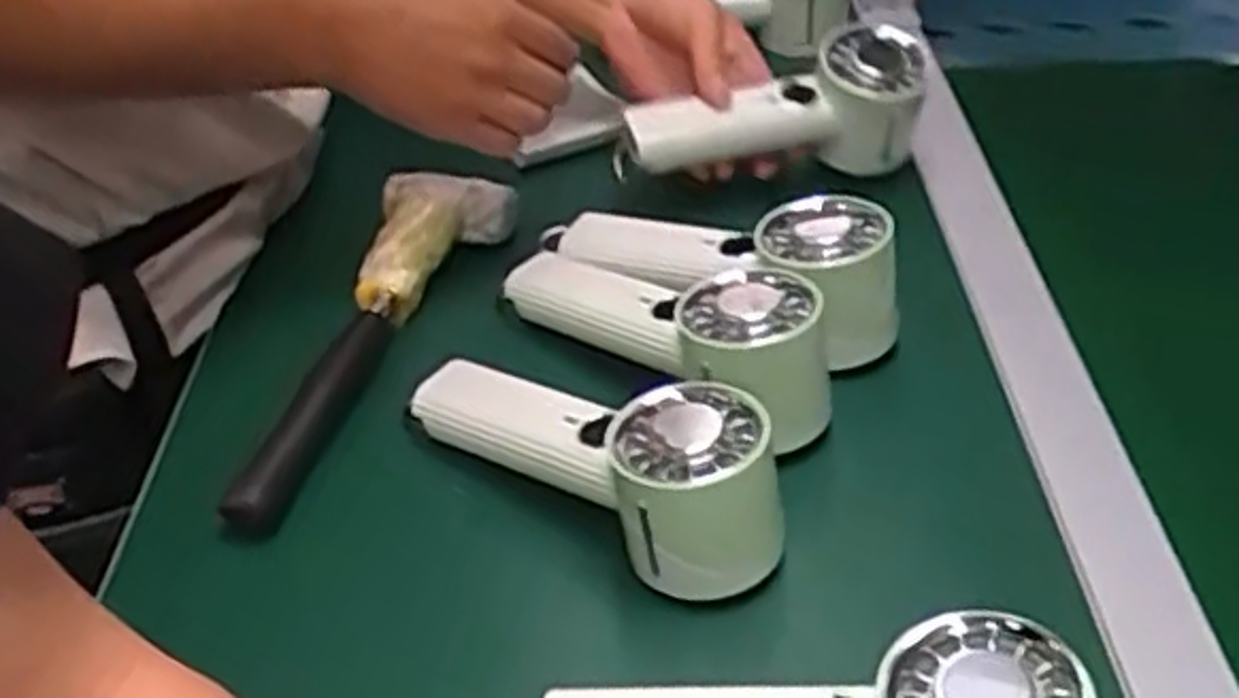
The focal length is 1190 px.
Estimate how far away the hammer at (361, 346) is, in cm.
61.5
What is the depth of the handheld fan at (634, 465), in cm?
50.3
